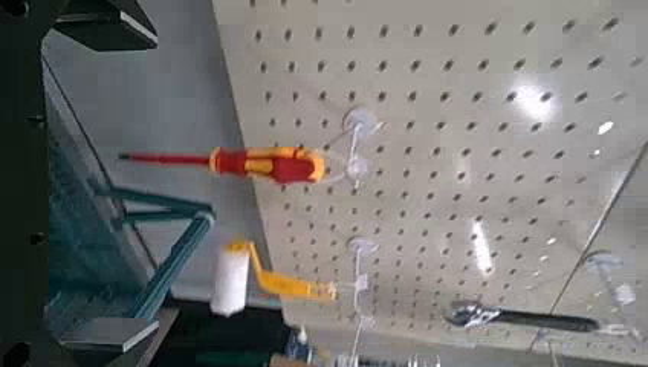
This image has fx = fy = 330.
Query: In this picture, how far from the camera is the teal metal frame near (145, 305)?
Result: Approx. 22.8 centimeters.
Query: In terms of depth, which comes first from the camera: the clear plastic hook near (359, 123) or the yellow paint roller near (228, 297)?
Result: The clear plastic hook.
